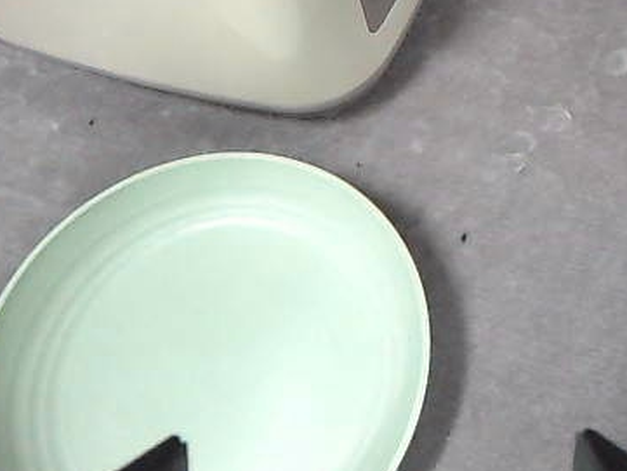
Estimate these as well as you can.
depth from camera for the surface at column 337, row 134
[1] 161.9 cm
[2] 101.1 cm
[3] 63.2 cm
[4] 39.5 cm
4
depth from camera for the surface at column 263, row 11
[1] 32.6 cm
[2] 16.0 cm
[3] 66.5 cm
1
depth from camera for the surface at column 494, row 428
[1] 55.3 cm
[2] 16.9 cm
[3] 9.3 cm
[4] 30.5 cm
4
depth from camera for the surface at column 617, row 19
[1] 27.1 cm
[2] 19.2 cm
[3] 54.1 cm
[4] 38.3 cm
4
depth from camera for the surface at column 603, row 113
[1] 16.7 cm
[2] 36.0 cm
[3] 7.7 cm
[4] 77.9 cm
2
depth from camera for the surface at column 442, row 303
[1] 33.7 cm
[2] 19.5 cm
1
